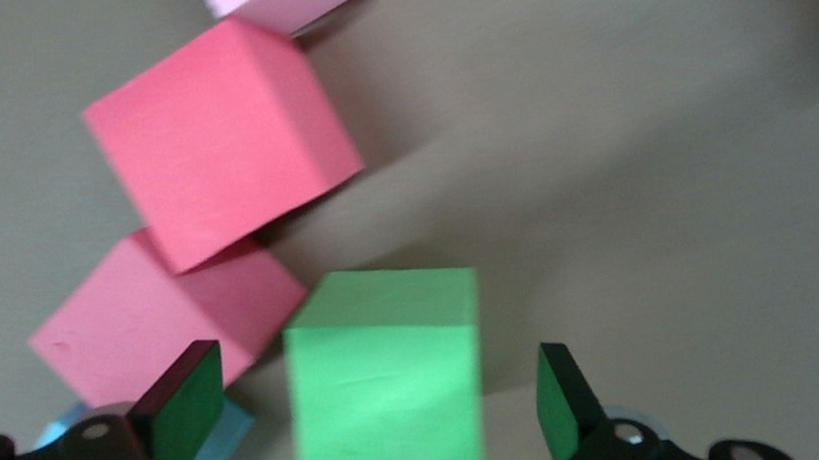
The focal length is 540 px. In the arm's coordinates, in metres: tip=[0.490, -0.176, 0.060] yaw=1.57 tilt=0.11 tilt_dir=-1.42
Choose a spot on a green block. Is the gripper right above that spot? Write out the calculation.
Green block: at (383, 345)
Going straight down, the gripper lands at: (384, 360)
Gap right in the picture ≈ 0.000 m
Gap up in the picture ≈ 0.005 m
Picture right, in the arm's axes = (cos(yaw), sin(yaw)) = (cos(1.57), sin(1.57)) = (0.001, 1.000)
Picture up, in the arm's axes = (-sin(yaw), cos(yaw)) = (-1.000, 0.001)
Move = gap right × picture right + gap up × picture up = 0.000 × (0.001, 1.000) + 0.005 × (-1.000, 0.001) = (-0.005, 0.000) m
Target = tip + move = (0.490, -0.176) + (-0.005, 0.000) = (0.485, -0.176) m
Distance to move = √((-0.005)² + 0.000²) = 0.005 m
Lined up (within 0.02 m)? 0.005 < 0.02, so yes
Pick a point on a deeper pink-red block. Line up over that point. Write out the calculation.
Deeper pink-red block: at (224, 136)
Going straight down, the gripper lands at: (384, 360)
Gap right in the picture ≈ -0.048 m
Gap up in the picture ≈ 0.073 m
Picture right, in the arm's axes = (cos(yaw), sin(yaw)) = (cos(1.57), sin(1.57)) = (0.001, 1.000)
Picture up, in the arm's axes = (-sin(yaw), cos(yaw)) = (-1.000, 0.001)
Move = gap right × picture right + gap up × picture up = -0.048 × (0.001, 1.000) + 0.073 × (-1.000, 0.001) = (-0.073, -0.048) m
Target = tip + move = (0.490, -0.176) + (-0.073, -0.048) = (0.417, -0.224) m
Distance to move = √((-0.073)² + (-0.048)²) = 0.087 m
Already lined up (within 0.02 m)? 0.087 ≥ 0.02, so no
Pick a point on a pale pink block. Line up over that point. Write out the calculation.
Pale pink block: at (110, 341)
Going straight down, the gripper lands at: (384, 360)
Gap right in the picture ≈ -0.095 m
Gap up in the picture ≈ 0.003 m
Picture right, in the arm's axes = (cos(yaw), sin(yaw)) = (cos(1.57), sin(1.57)) = (0.001, 1.000)
Picture up, in the arm's axes = (-sin(yaw), cos(yaw)) = (-1.000, 0.001)
Move = gap right × picture right + gap up × picture up = -0.095 × (0.001, 1.000) + 0.003 × (-1.000, 0.001) = (-0.003, -0.095) m
Target = tip + move = (0.490, -0.176) + (-0.003, -0.095) = (0.487, -0.271) m
Distance to move = √((-0.003)² + (-0.095)²) = 0.095 m
Already lined up (within 0.02 m)? 0.095 ≥ 0.02, so no
